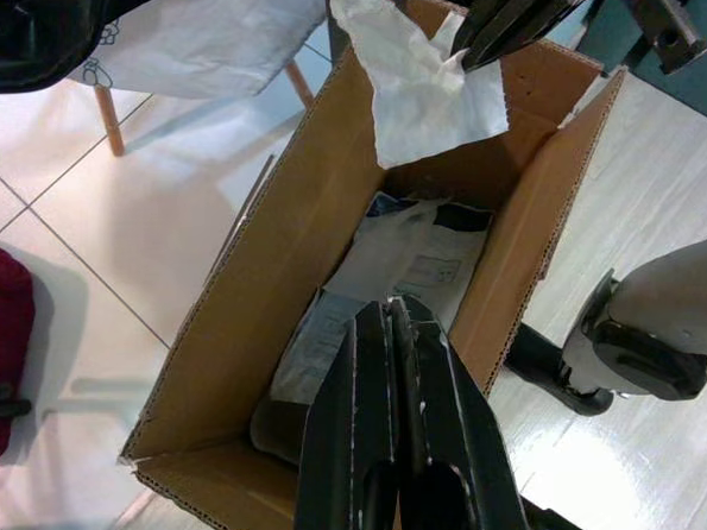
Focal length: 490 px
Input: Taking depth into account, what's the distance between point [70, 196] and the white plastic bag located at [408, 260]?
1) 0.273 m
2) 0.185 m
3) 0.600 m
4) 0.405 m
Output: 3
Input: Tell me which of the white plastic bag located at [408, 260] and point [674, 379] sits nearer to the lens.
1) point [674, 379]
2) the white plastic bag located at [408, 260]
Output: 1
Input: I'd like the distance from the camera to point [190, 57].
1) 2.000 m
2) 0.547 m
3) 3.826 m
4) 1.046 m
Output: 2
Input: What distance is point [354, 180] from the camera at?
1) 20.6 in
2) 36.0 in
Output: 1
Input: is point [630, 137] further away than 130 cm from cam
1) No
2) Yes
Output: 1
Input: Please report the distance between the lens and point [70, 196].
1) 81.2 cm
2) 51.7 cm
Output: 1
